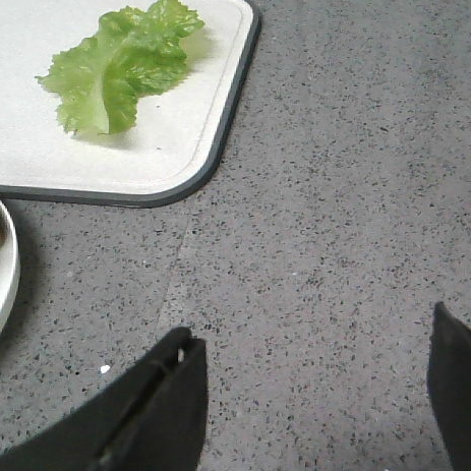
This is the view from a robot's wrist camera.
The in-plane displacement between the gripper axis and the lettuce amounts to 0.138 metres to the left and 0.053 metres up.
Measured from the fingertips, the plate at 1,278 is 0.255 metres away.
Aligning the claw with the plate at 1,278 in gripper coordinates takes 0.182 metres to the left and 0.063 metres down.
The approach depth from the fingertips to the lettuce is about 0.310 metres.
